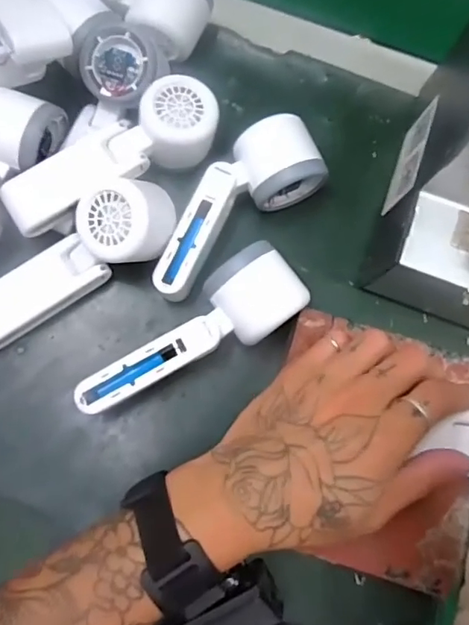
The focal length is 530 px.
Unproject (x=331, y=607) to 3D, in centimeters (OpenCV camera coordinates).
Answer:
(6.0, 18.3, 36.1)

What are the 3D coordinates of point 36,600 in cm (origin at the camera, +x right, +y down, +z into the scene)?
(-10.4, 14.8, 29.0)

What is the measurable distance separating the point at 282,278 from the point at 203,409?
0.11 meters

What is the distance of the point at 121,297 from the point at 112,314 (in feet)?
0.05

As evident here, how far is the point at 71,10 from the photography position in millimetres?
372

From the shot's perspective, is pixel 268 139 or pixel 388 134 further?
pixel 388 134

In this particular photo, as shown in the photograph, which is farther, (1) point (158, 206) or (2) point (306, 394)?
(1) point (158, 206)

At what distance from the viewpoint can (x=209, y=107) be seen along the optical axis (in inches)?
14.48

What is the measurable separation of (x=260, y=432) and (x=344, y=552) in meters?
0.09

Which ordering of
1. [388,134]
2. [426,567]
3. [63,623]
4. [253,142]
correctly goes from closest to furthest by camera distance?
[63,623], [426,567], [253,142], [388,134]

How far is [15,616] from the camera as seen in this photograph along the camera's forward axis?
0.942 ft

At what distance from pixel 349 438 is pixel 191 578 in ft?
0.35

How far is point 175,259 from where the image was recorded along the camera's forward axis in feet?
1.18

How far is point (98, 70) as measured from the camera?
1.203 ft

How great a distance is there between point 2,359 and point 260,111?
0.28 meters

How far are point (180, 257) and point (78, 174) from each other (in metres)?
0.09

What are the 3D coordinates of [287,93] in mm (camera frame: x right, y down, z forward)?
(44, -182, 423)

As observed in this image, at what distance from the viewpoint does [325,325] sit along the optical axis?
358 mm

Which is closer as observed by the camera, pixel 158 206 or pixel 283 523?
pixel 283 523

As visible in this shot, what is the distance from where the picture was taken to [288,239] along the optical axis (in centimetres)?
40.7

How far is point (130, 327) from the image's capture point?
39.0cm

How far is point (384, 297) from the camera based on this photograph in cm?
40.5

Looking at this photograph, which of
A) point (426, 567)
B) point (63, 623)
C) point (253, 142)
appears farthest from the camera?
point (253, 142)
